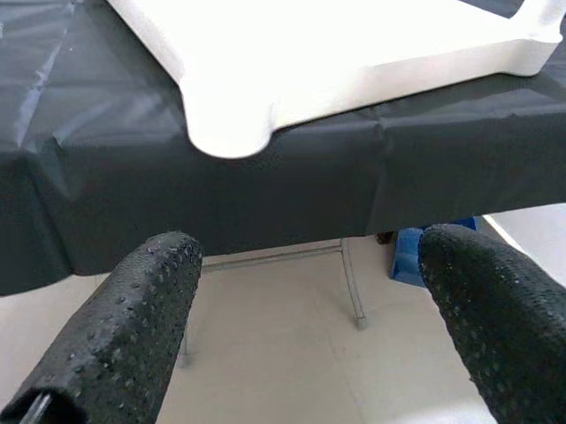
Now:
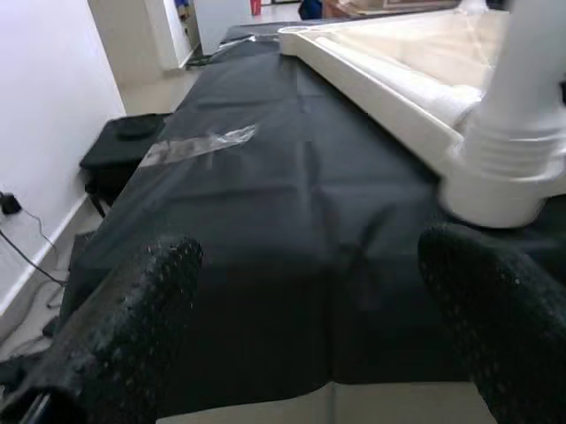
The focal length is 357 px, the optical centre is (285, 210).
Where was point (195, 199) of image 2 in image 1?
out of view
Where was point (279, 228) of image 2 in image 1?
out of view
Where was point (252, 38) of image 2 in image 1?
out of view
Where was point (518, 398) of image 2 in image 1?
on the gripper
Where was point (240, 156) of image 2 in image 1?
out of view
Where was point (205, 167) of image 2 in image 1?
out of view
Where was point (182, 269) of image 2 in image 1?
on the gripper
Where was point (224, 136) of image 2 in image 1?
out of view
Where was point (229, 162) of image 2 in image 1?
out of view
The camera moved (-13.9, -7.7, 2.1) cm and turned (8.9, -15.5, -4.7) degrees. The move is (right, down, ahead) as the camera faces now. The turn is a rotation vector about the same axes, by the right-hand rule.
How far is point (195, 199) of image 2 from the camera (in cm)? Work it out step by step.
Same point in image 1: out of view, so can't triangulate
Depth ≈ 29.0 cm
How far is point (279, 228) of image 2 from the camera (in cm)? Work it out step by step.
Same point in image 1: out of view, so can't triangulate
Depth ≈ 25.7 cm
